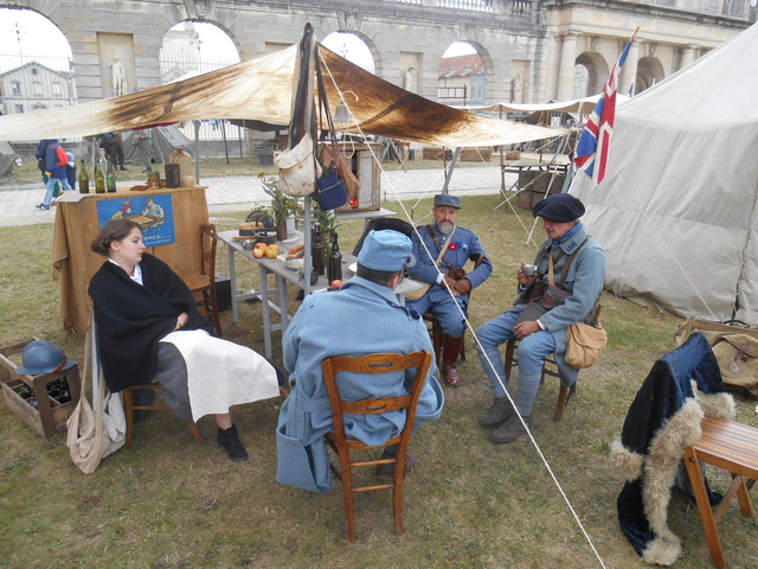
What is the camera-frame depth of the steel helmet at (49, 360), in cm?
346.3
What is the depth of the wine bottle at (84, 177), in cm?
487.9
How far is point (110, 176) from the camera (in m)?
4.855
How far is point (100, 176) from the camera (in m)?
4.863
